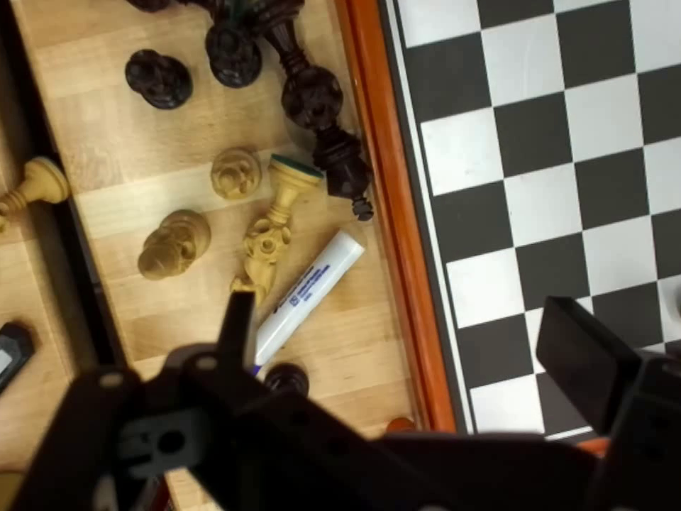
Measured in 3D, the distance from the surface at (35, 459) to the chessboard at (410, 270) is 231 mm.
The camera's distance to the white marker at (308, 295) comes out to 293 mm.
In camera coordinates, the chessboard at (410, 270) has a depth of 294 mm.
The estimated depth of the surface at (565, 23) from the camera is 278 mm.
The 3D distance between the surface at (470, 464) and the white marker at (308, 295) comes to 207 mm.
Of the two, the surface at (626, 133) and the surface at (35, 459), the one nearest the camera is the surface at (35, 459).
The camera depth at the surface at (359, 248) is 288 mm.
Of the surface at (64, 473) and the surface at (13, 279), the shallower in depth is the surface at (64, 473).
